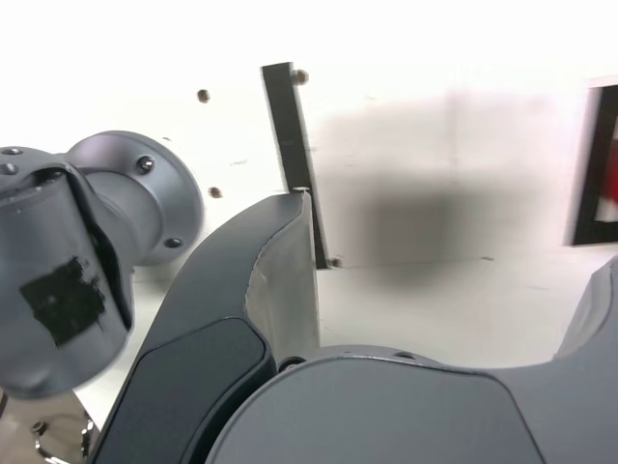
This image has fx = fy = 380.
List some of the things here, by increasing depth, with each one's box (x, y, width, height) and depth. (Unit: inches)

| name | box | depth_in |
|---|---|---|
| black strip | [262, 63, 66, 206] | 9.3 |
| black strip | [572, 86, 46, 159] | 10.0 |

